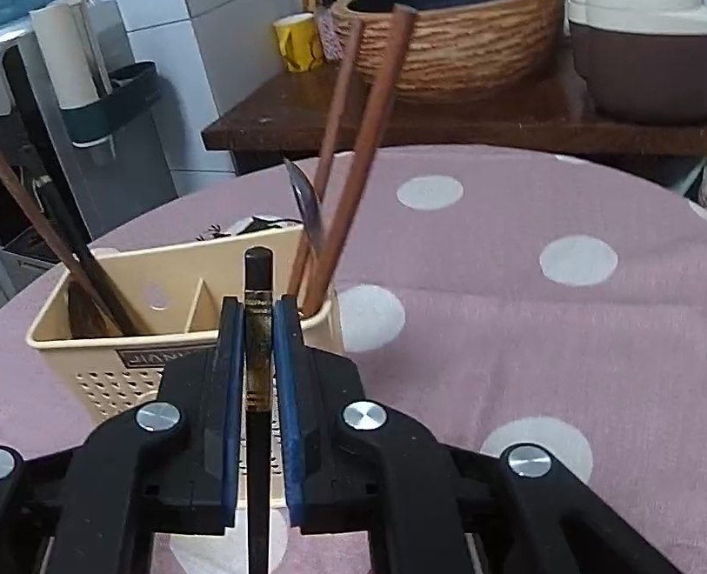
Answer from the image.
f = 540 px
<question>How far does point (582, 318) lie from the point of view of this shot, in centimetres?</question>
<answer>About 38.3 cm.</answer>
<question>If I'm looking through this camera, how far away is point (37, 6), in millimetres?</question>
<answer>About 698 mm.</answer>
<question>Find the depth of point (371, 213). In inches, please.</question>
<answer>About 21.6 in.</answer>
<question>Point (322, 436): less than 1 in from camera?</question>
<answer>No.</answer>
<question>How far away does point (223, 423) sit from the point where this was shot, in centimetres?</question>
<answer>About 8.0 cm.</answer>
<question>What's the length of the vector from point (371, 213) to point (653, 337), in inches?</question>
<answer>About 12.2 in.</answer>
